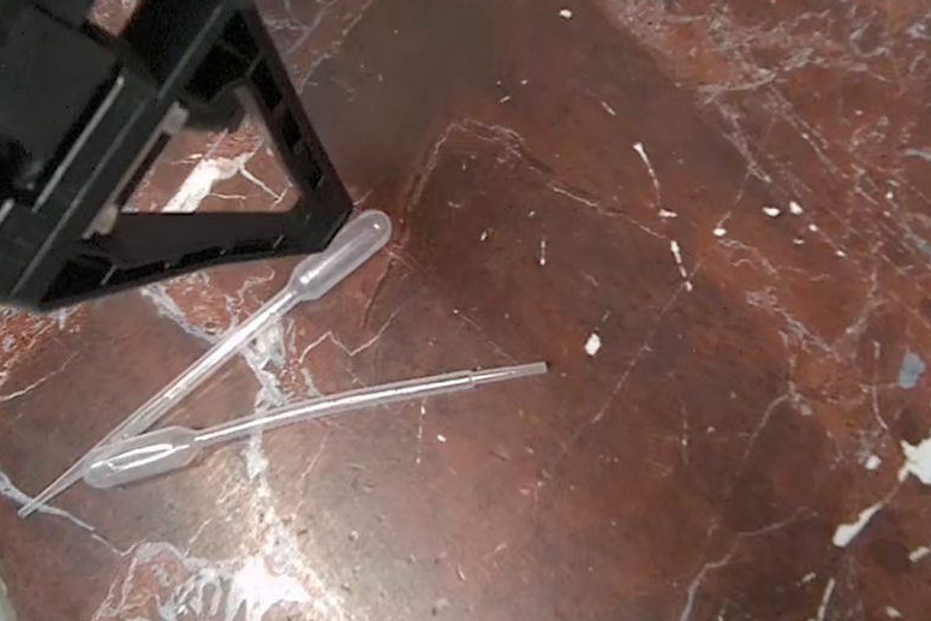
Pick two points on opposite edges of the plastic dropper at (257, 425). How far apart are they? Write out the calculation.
True size ≈ 12.2 cm
Edges: (80, 473), (467, 369)
Size in the image = √((467 - 80)² + (473 - 369)²) = 401 px
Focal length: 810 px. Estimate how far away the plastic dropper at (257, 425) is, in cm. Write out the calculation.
Distance = focal length × true size / size in the image = 810 × 12.2 / 401 = 24.6 cm
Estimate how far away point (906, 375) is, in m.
0.202
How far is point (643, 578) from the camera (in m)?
0.204
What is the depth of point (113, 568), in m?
0.241
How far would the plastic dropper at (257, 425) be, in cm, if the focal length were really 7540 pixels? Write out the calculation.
Distance = focal length × true size / size in the image = 7540 × 12.2 / 401 = 229.4 cm
